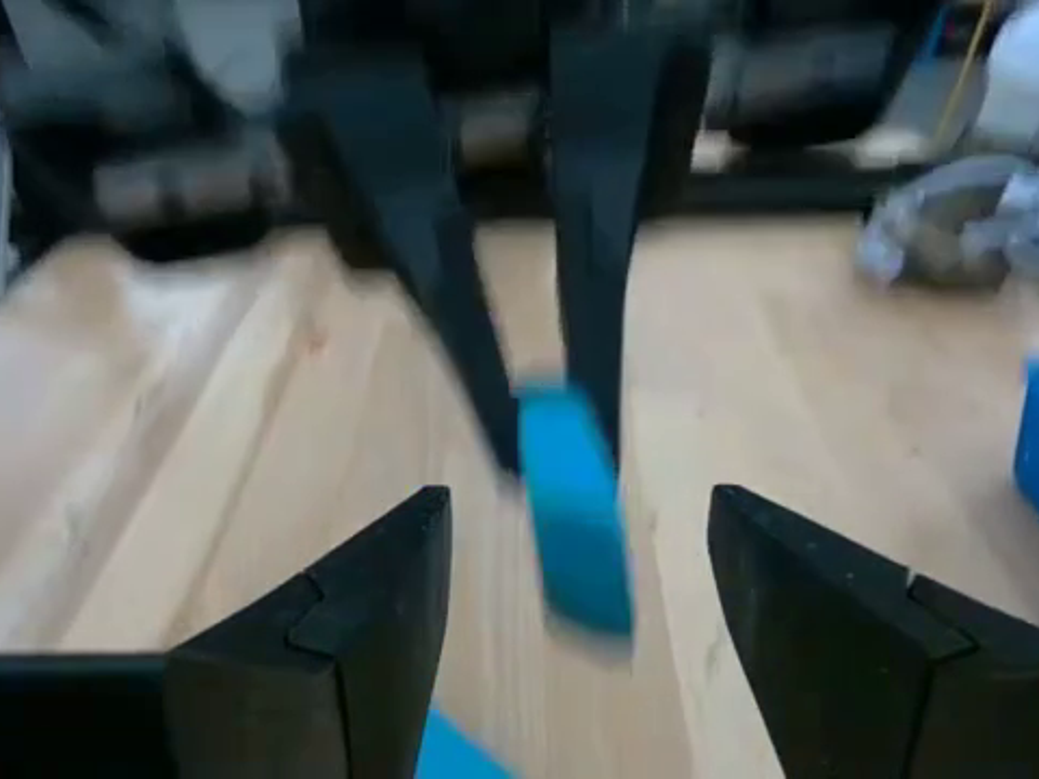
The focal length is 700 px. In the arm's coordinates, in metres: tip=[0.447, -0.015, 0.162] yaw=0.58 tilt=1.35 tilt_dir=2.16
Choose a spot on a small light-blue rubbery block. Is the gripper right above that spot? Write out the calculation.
Small light-blue rubbery block: at (568, 464)
Going straight down, the gripper lands at: (579, 514)
Error right in the picture ≈ -0.002 m
Error up in the picture ≈ -0.008 m (as if seen from straight overhead; perspective puts the point's pixel above the landing spot)
Picture right, in the arm's axes = (cos(yaw), sin(yaw)) = (cos(0.58), sin(0.58)) = (0.836, 0.548)
Picture up, in the arm's axes = (-sin(yaw), cos(yaw)) = (-0.548, 0.836)
Move = error right × picture right + error up × picture up = -0.002 × (0.836, 0.548) + (-0.008) × (-0.548, 0.836) = (0.003, -0.008) m
Target = tip + move = (0.447, -0.015) + (0.003, -0.008) = (0.450, -0.023) m
Length of the move = √(0.003² + (-0.008)²) = 0.009 m
Lined up (within 0.02 m)? 0.009 < 0.02, so yes
